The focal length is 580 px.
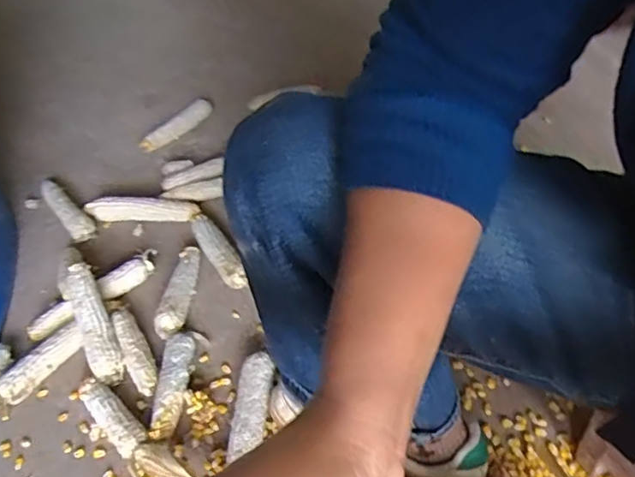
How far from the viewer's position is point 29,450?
0.707 metres

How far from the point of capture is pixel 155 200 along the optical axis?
3.175 ft

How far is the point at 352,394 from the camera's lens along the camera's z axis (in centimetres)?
23.5

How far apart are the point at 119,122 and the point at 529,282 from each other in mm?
1071

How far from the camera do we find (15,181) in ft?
3.428

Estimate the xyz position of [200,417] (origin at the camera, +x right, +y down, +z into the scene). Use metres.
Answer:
(-0.142, 0.218, 0.710)

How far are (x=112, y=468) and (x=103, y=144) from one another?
2.535 ft

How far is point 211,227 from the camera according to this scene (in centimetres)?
91.7

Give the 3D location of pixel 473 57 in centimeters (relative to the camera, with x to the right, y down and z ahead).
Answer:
(7.6, -8.8, 28.3)

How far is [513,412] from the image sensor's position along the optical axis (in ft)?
2.286

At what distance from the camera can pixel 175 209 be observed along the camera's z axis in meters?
0.966

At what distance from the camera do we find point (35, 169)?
111.0cm

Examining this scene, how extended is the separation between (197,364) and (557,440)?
1.473 feet

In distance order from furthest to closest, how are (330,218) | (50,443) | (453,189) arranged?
(50,443) > (330,218) > (453,189)

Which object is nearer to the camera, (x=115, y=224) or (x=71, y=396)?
(x=71, y=396)

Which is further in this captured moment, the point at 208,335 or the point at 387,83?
the point at 208,335

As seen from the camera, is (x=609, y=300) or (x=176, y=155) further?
(x=176, y=155)

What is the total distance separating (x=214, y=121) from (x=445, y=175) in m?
0.953

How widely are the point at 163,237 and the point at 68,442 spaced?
348 millimetres

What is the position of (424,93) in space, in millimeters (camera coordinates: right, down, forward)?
(55, -74, 296)

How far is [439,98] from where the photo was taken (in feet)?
0.965

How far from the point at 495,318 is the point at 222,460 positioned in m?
0.421

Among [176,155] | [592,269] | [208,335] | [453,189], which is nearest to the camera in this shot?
[453,189]
